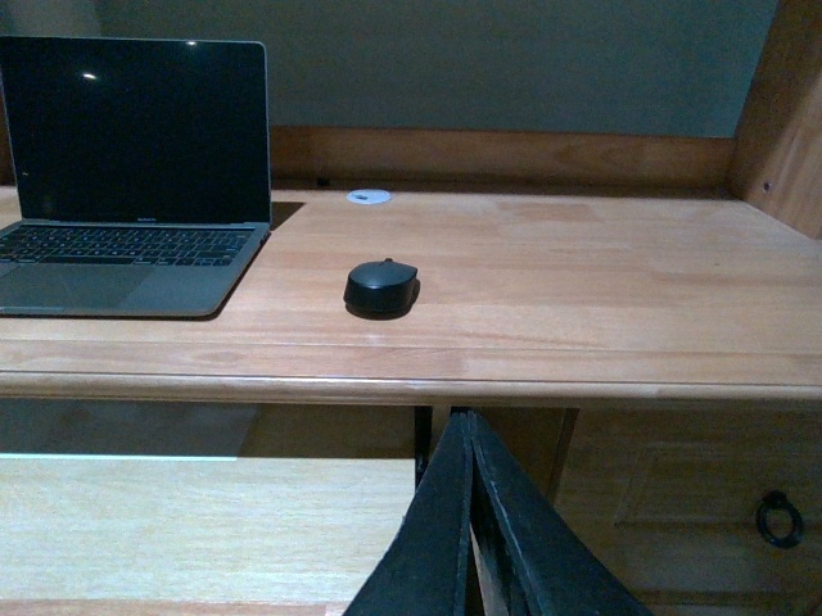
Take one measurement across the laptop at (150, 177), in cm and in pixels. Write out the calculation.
Actual span ≈ 29.2 cm
Edges: (16, 177), (269, 177)
Apparent span = 269 - 16 = 253 px
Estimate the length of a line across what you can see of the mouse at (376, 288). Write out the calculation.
Actual span ≈ 6.5 cm
Edges: (346, 288), (419, 288)
Apparent span = 419 - 346 = 73 px
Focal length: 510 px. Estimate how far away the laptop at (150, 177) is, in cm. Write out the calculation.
Distance = focal length * actual span / apparent span = 510 * 29.2 / 253 = 58.9 cm
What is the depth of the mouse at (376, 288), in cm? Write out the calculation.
Distance = focal length * actual span / apparent span = 510 * 6.5 / 73 = 45.4 cm
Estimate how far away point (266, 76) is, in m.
0.56
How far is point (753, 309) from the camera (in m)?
0.45
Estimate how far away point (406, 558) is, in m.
0.06
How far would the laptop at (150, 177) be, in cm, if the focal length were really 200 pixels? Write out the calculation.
Distance = focal length * actual span / apparent span = 200 * 29.2 / 253 = 23.1 cm
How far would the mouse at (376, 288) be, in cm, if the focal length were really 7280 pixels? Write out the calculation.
Distance = focal length * actual span / apparent span = 7280 * 6.5 / 73 = 648.2 cm
